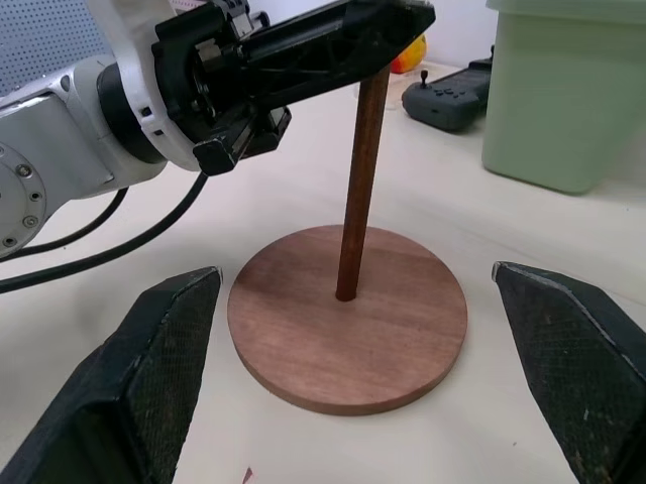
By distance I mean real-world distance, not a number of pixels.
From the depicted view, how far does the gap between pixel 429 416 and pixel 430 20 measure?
0.585ft

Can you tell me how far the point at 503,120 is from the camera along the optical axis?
343mm

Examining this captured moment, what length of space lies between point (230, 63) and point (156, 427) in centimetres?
13.5

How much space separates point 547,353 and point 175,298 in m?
0.074

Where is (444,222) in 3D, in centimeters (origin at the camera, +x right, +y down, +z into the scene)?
(10.2, -1.6, 32.2)

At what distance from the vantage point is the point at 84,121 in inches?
6.75

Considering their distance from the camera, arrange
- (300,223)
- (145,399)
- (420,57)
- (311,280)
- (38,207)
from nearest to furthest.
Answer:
(145,399)
(38,207)
(311,280)
(300,223)
(420,57)

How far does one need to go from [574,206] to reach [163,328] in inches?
14.63

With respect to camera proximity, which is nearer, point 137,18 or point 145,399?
point 145,399

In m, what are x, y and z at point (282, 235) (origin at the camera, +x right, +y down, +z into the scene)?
(-0.028, -0.005, 0.311)

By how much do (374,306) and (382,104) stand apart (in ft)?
0.410

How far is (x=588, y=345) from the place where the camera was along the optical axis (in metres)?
0.067

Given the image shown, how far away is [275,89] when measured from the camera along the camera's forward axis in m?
0.158

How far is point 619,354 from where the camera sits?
0.061 meters

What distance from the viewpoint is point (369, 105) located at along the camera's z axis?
0.159 meters

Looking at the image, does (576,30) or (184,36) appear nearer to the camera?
(184,36)

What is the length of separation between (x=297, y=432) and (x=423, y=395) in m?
0.068

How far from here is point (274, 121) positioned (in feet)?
0.570

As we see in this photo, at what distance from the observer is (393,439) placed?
192 mm

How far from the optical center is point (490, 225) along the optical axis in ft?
1.049

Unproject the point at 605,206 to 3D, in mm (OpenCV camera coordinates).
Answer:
(248, -31, 340)

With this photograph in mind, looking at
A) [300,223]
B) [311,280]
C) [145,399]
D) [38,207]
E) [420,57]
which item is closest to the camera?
[145,399]
